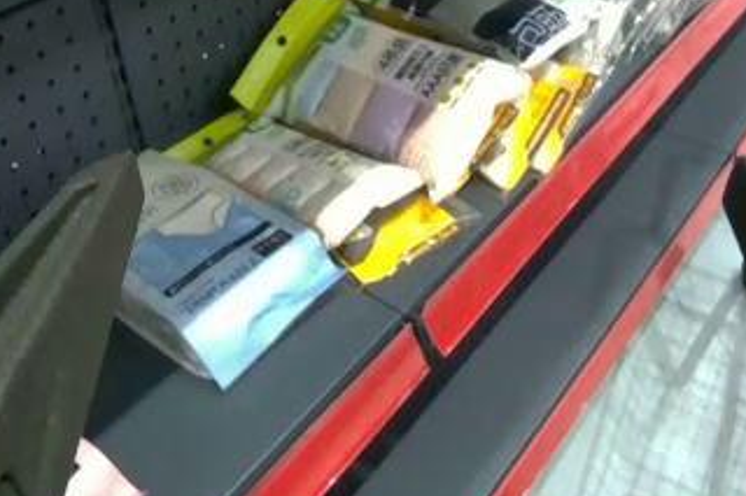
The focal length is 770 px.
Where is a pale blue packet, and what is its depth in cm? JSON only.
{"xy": [229, 271], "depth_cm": 51.1}
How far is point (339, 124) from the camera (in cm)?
65.5
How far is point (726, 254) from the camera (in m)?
1.277
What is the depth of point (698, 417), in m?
1.060
